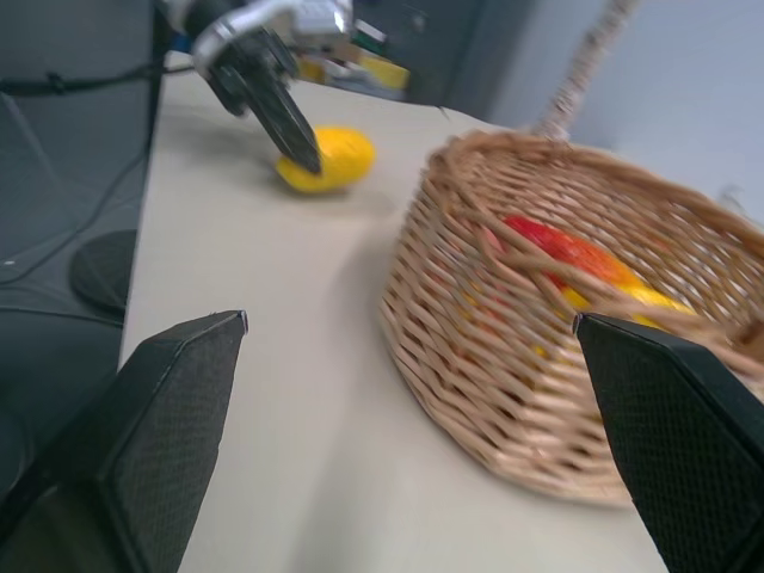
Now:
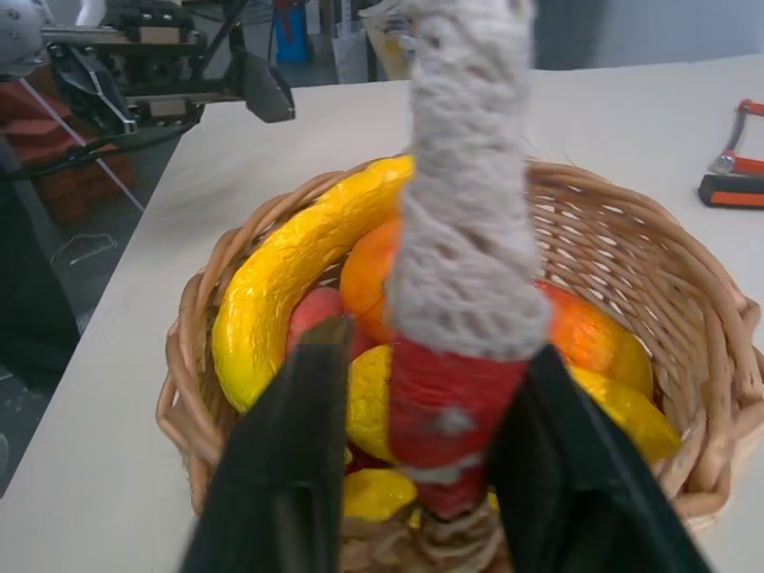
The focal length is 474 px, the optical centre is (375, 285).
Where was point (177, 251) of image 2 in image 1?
[186, 175]
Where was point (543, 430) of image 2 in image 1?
on the gripper
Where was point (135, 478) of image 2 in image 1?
hidden
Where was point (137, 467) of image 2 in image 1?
hidden
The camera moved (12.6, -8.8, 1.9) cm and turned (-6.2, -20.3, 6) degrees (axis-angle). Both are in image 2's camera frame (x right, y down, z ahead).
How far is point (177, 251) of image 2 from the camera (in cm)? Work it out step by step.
Same point in image 1: (186, 175)
Lens distortion: small
Without the rotation = (186, 175) rotated by (6.2, 20.3, -6) degrees = (348, 141)
Shift in x = 348 - 177 = 171 px
Pixels from centre = 348 - 375 = -27 px
Depth = (focal length * move right - pixels from centre * move ahead) / shift = (474 * 12.6 - (-27) * 1.9) / 171 = (5972.4 - (-51.3)) / 171 = 6023.7 / 171 = 35.2 cm
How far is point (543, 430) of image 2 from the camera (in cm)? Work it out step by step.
Same point in image 1: it moves with the camera, so can't triangulate
Estimated depth ≈ 6.0 cm
